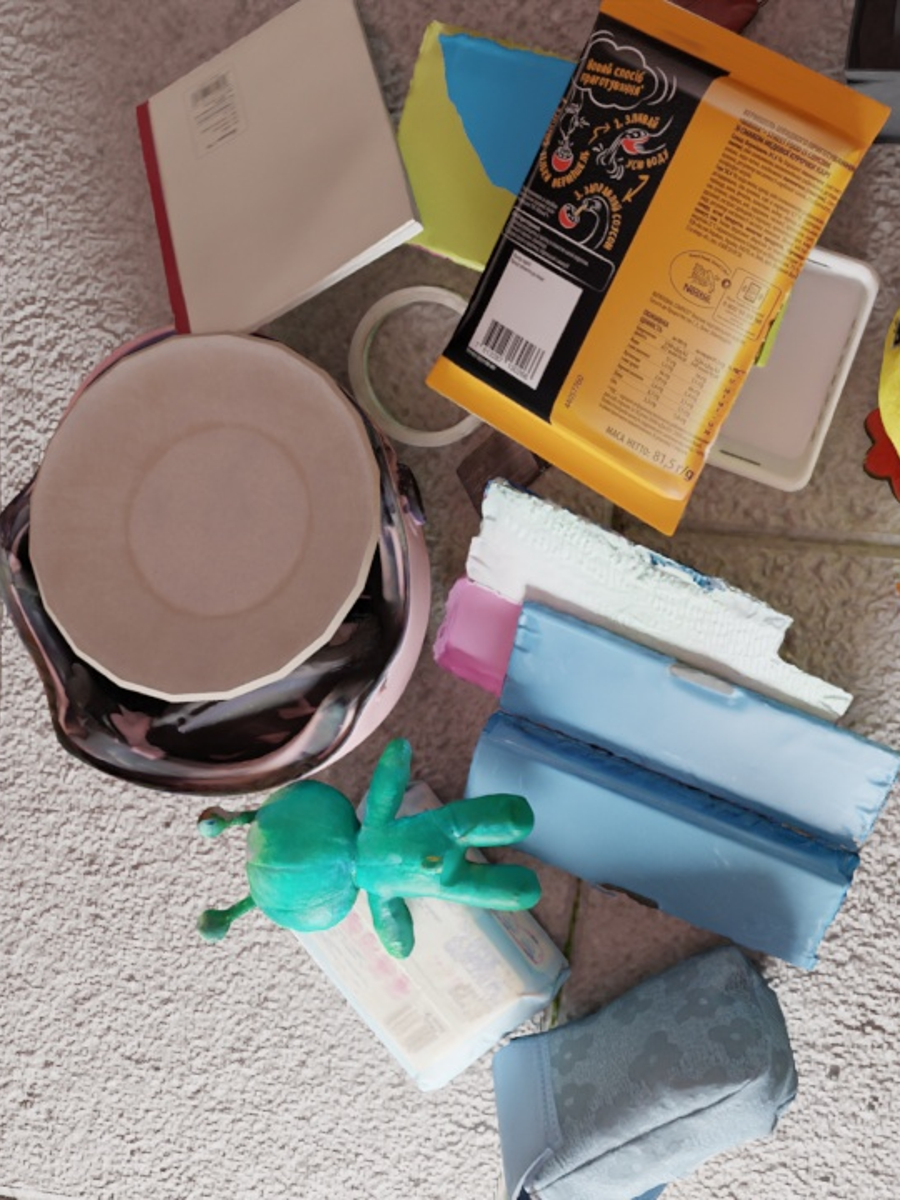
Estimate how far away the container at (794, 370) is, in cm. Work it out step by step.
Edge pixels: (838, 253), (754, 482)
Actual size: about 13.5 cm
Size in pixels = sqrt((838 - 754)^2 + (482 - 253)^2) = 244 px
Focal length: about 1530 px
Distance from the camera = focal length * actual size / size in pixels = 1530 * 13.5 / 244 = 84.7 cm
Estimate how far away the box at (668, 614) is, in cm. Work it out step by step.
Edge pixels: (467, 547), (843, 716)
Actual size: about 23.1 cm
Size in pixels = sqrt((843 - 467)^2 + (716 - 547)^2) = 412 px
Distance from the camera = focal length * actual size / size in pixels = 1530 * 23.1 / 412 = 85.8 cm
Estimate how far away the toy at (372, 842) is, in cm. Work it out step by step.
Edge pixels: (198, 927), (530, 806)
Actual size: about 19.9 cm
Size in pixels = sqrt((530 - 198)^2 + (927 - 806)^2) = 353 px
Distance from the camera = focal length * actual size / size in pixels = 1530 * 19.9 / 353 = 86.3 cm
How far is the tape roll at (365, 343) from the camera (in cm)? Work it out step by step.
Edge pixels: (416, 285), (416, 448)
Actual size: about 9.5 cm
Size in pixels = 448 - 285 = 163 px
Distance from the camera = focal length * actual size / size in pixels = 1530 * 9.5 / 163 = 89.2 cm
